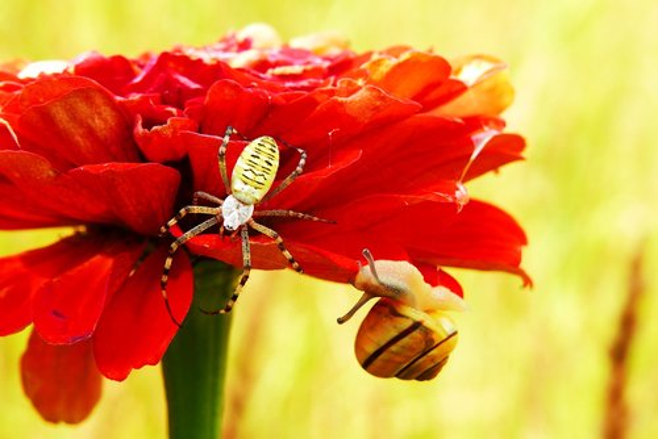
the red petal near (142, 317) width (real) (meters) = 0.013
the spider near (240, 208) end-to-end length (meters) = 0.037
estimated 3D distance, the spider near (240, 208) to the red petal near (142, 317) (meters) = 0.027
